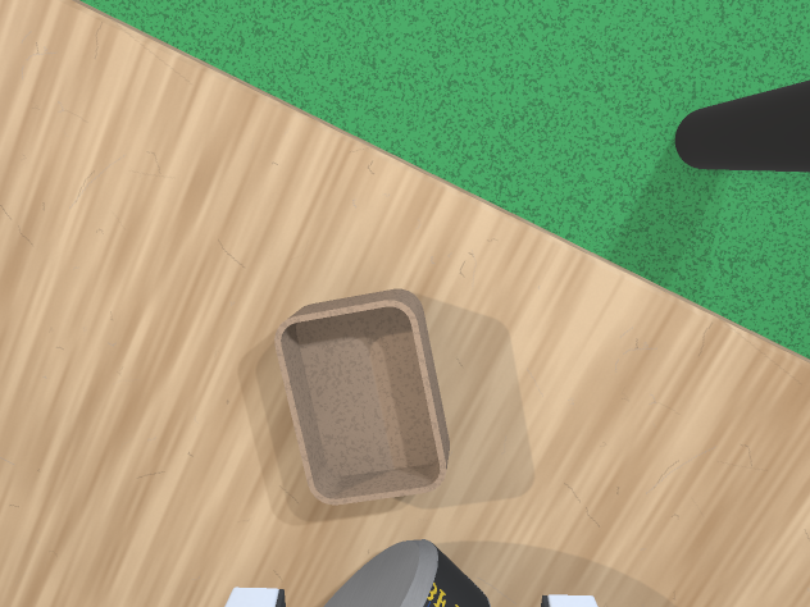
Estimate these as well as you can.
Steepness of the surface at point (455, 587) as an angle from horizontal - 87°
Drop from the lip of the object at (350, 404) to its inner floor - 2 cm
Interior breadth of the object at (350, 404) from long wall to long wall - 5 cm
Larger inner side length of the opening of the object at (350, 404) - 7 cm
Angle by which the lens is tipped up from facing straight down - 13°
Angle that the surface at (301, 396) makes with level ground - 90°
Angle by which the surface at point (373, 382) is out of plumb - 90°
